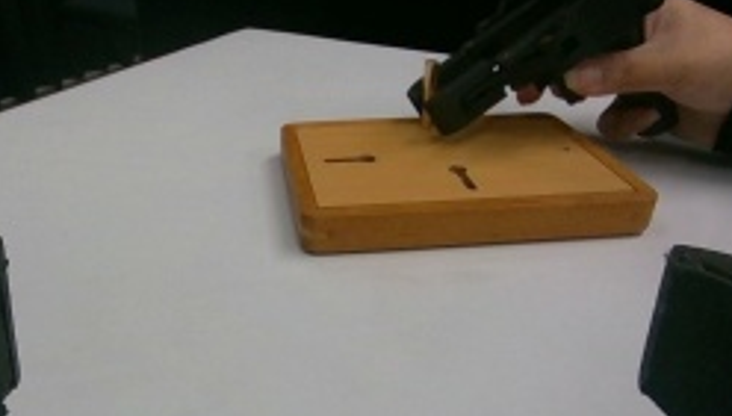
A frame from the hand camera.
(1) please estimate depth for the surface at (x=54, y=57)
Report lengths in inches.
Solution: 93.3
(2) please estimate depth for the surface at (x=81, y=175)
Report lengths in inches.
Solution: 14.4
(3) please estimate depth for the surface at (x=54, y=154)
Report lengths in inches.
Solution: 15.5
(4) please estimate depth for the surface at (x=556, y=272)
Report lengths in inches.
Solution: 11.9
